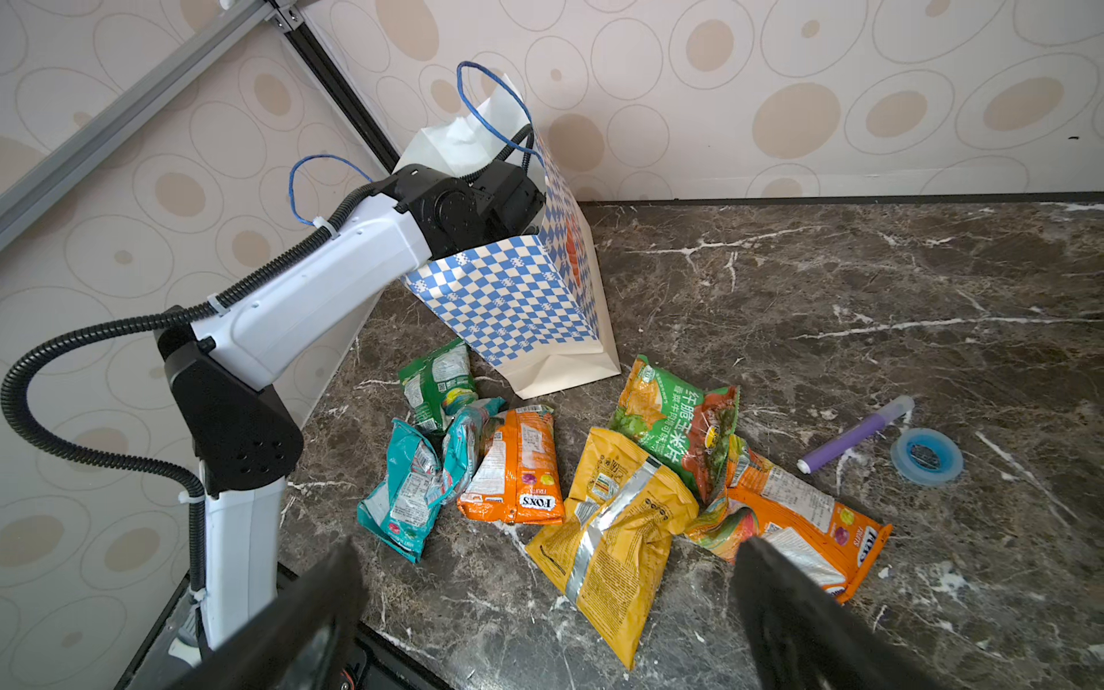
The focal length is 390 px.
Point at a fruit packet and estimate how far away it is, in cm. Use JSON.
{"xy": [680, 420], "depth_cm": 45.2}
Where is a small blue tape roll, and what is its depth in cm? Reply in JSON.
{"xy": [929, 439], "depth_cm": 38.4}
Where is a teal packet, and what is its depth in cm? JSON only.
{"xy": [397, 513], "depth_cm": 51.9}
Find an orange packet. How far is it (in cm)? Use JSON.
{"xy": [512, 492], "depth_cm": 46.6}
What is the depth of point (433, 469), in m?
0.521
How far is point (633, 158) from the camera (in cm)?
67.8
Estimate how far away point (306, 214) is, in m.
0.740
